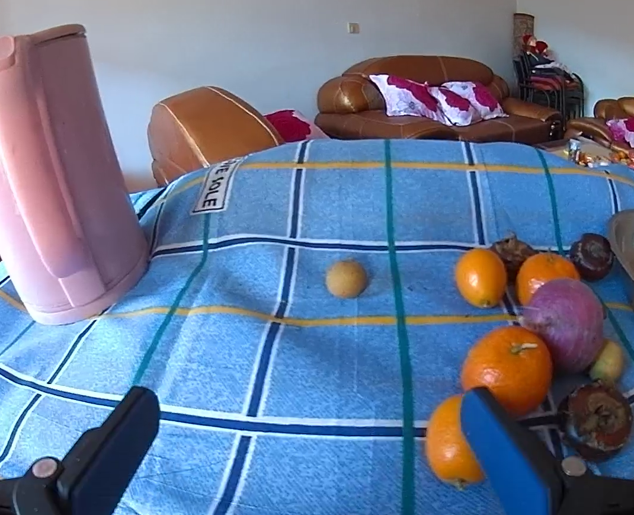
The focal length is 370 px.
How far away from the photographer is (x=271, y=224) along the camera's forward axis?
303 millimetres

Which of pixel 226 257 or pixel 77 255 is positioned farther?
pixel 226 257

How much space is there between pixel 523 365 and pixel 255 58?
8.255ft

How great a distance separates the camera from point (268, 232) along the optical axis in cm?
29.7

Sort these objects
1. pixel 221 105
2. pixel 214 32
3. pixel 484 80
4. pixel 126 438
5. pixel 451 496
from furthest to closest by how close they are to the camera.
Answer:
1. pixel 484 80
2. pixel 214 32
3. pixel 221 105
4. pixel 451 496
5. pixel 126 438

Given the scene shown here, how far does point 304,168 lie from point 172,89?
213.4cm

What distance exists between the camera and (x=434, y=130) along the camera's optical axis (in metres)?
1.991

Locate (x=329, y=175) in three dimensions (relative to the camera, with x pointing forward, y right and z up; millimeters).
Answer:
(317, 11, 73)

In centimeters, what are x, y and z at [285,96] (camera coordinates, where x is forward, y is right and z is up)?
(240.0, -21.8, 115.2)

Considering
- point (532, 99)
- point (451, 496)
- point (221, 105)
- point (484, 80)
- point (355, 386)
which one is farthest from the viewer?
point (532, 99)

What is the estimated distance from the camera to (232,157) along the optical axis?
1.090 m

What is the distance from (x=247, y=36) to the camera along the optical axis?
81.73 inches

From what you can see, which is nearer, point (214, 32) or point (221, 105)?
point (221, 105)

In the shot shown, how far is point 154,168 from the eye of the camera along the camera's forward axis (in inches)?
77.56

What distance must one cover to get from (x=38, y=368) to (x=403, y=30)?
330.0 cm

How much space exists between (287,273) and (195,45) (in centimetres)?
228.2

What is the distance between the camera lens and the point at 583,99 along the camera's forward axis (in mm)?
2964

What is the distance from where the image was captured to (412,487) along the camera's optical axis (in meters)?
0.131

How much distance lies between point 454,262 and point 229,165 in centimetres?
22.8

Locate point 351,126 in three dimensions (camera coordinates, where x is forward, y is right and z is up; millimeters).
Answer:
(2242, 226, 852)

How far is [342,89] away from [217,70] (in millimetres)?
861

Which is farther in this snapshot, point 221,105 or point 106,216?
point 221,105

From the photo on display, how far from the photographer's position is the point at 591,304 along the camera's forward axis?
15.2cm
